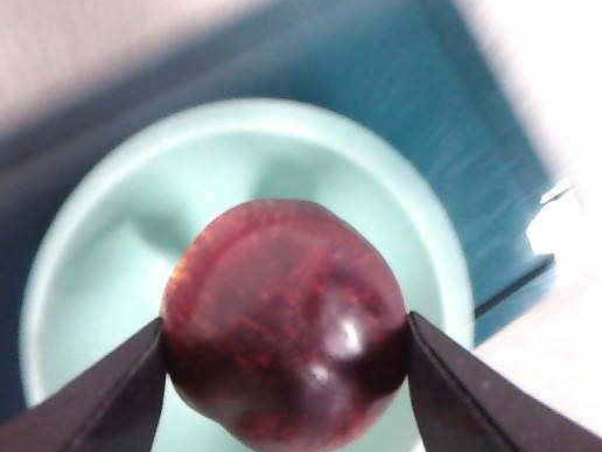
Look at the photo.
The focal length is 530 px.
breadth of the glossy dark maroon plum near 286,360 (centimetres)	5.4
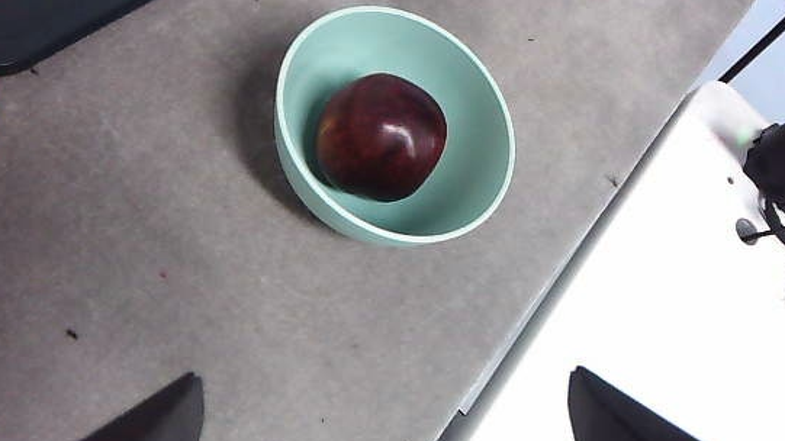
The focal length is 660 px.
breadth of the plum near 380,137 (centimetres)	5.9
